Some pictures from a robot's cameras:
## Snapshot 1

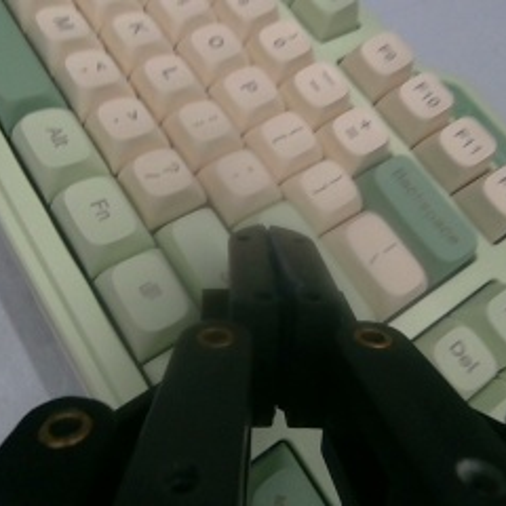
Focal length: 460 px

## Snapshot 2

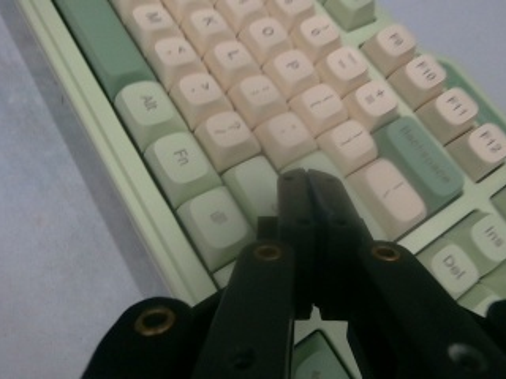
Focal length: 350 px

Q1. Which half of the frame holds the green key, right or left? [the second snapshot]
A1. right

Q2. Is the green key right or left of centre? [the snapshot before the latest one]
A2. right

